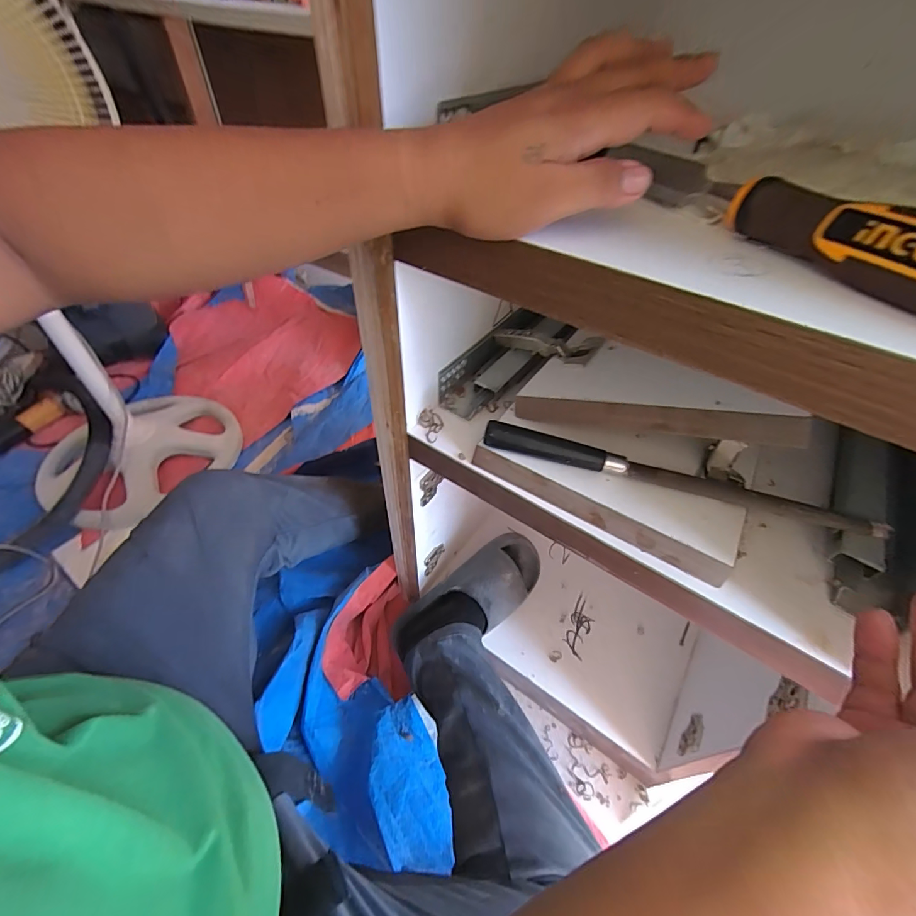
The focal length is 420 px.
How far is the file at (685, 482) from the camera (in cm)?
37.0
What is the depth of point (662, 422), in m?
0.351
